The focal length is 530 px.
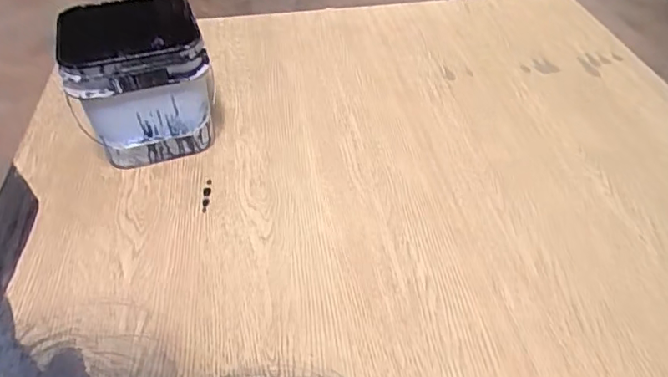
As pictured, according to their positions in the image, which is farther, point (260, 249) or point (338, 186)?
point (338, 186)

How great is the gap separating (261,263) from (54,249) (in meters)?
0.296

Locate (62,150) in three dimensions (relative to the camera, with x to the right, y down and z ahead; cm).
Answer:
(-45.5, -6.4, 90.7)

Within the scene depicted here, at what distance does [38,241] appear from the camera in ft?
2.551

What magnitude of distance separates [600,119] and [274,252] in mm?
659

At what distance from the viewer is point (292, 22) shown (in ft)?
4.121

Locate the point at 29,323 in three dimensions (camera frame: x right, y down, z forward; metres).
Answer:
(-0.374, 0.165, 0.676)

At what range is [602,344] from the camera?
634mm

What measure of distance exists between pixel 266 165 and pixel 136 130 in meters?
0.206

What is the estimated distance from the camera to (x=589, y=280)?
27.48 inches

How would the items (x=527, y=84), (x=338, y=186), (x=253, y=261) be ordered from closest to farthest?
(x=253, y=261)
(x=338, y=186)
(x=527, y=84)

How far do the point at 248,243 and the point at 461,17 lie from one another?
771 millimetres

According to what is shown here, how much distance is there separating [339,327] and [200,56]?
17.14 inches

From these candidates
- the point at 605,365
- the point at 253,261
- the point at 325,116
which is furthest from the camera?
the point at 325,116

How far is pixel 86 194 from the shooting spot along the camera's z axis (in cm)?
82.4

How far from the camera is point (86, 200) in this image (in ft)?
2.676

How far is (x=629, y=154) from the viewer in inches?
34.90

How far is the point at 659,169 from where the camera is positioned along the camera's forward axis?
0.856 metres

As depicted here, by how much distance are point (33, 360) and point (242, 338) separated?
0.786 feet

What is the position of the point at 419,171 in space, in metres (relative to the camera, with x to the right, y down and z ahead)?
(0.140, -0.028, 0.863)

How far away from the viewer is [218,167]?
2.860 feet

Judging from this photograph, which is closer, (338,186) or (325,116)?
(338,186)

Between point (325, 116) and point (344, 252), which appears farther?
point (325, 116)
